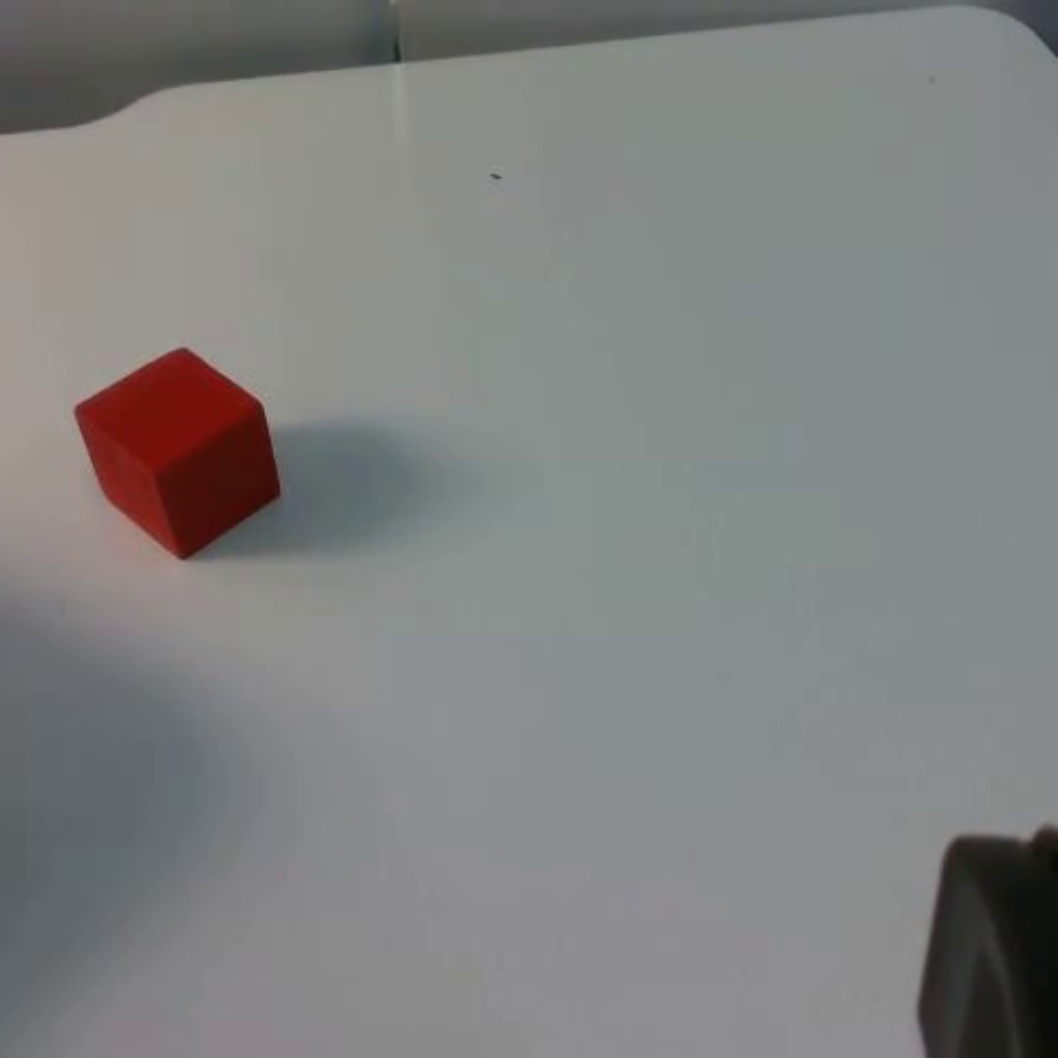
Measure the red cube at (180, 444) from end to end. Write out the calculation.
Actual size: about 6.7 cm
Edge pixels: (136, 370), (230, 527)
Size in the image = sqrt((230 - 136)^2 + (527 - 370)^2) = 183 px
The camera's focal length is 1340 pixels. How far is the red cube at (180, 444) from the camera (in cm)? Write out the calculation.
Depth = focal length * actual size / size in the image = 1340 * 6.7 / 183 = 49.1 cm
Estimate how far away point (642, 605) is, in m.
0.49
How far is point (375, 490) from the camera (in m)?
0.53
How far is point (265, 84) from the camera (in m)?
0.73
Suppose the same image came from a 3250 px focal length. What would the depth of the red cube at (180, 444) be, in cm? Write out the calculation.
Depth = focal length * actual size / size in the image = 3250 * 6.7 / 183 = 119.0 cm
